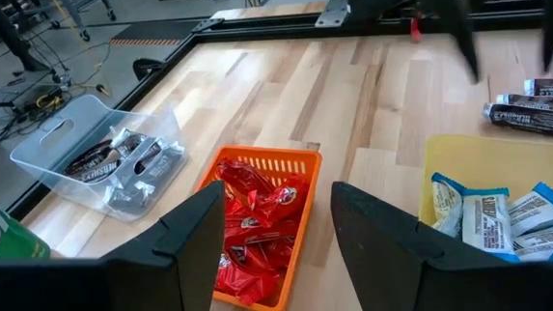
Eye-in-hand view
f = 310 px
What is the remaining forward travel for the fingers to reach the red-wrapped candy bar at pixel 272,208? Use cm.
13.3 centimetres

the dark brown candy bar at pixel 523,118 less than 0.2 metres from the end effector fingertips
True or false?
false

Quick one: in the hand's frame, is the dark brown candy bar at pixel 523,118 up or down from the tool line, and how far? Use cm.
down by 3.4 centimetres

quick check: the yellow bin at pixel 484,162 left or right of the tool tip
right

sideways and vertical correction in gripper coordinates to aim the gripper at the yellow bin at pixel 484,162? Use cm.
right by 19.2 centimetres, down by 5.5 centimetres

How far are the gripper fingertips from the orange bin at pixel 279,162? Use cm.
21.5 centimetres

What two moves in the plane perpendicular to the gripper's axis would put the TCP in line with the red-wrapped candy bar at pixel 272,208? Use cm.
right by 0.8 centimetres, down by 8.9 centimetres

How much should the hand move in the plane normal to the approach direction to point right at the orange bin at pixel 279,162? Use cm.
right by 1.9 centimetres, down by 7.7 centimetres

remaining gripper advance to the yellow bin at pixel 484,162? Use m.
0.150 metres

